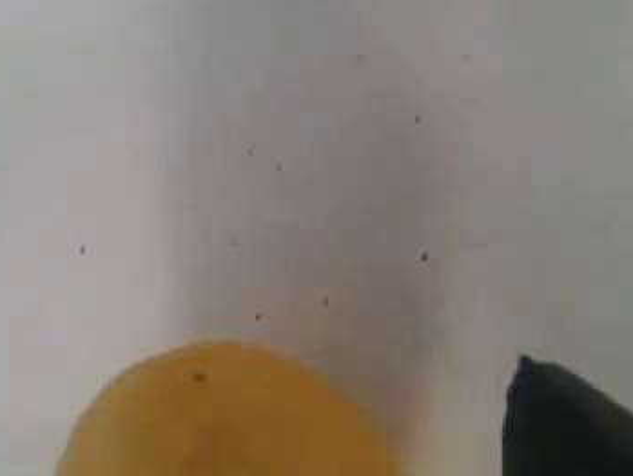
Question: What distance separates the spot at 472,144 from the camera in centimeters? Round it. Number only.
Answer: 18

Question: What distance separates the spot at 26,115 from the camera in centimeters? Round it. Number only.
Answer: 23

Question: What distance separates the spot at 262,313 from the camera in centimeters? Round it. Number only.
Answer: 20

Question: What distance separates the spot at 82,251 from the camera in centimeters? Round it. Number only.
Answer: 22

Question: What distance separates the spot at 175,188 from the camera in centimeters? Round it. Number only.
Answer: 21

